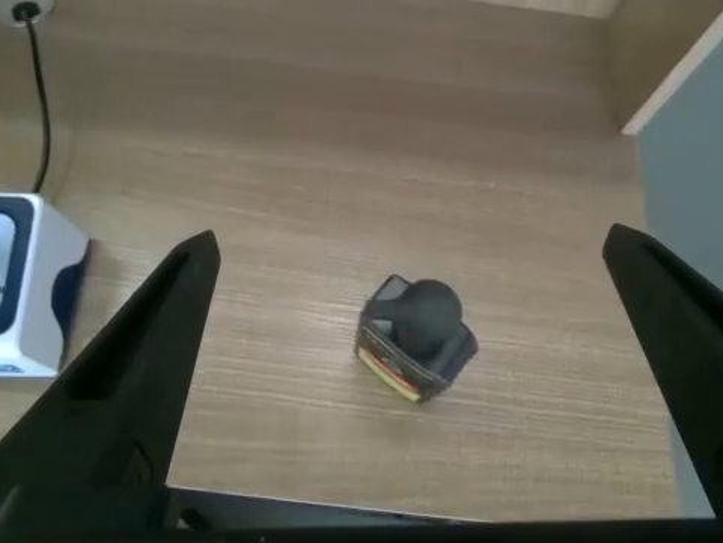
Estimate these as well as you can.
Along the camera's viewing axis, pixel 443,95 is 45 centimeters out.
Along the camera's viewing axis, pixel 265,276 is 38 centimeters out.
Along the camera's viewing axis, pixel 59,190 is 40 centimeters out.
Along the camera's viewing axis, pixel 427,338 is 25 centimeters out.
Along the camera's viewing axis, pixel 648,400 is 37 centimeters out.
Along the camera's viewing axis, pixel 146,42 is 46 centimeters out.
